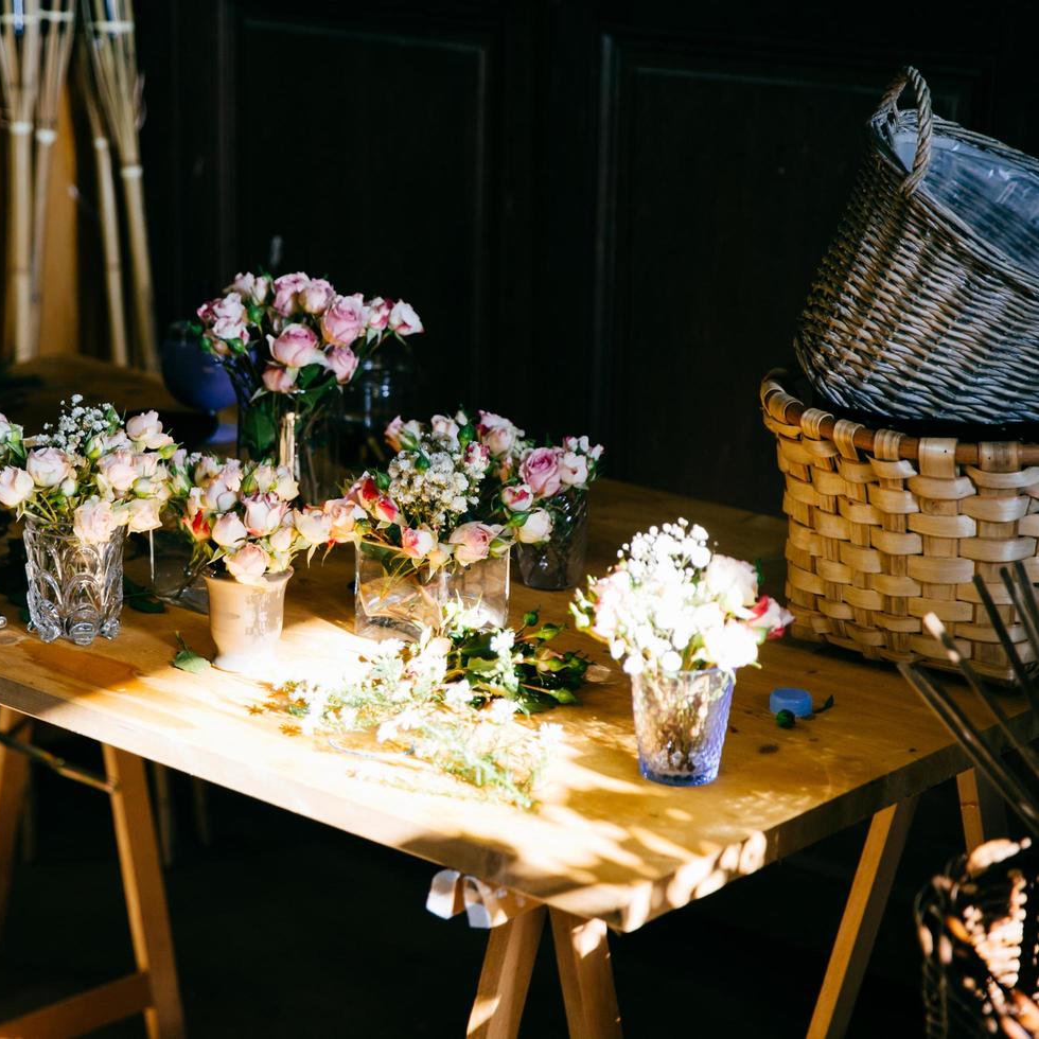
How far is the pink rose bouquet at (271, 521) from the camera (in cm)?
319.7
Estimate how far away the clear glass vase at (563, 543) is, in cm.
341.4
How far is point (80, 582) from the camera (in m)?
3.293
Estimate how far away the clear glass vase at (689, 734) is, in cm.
297.0
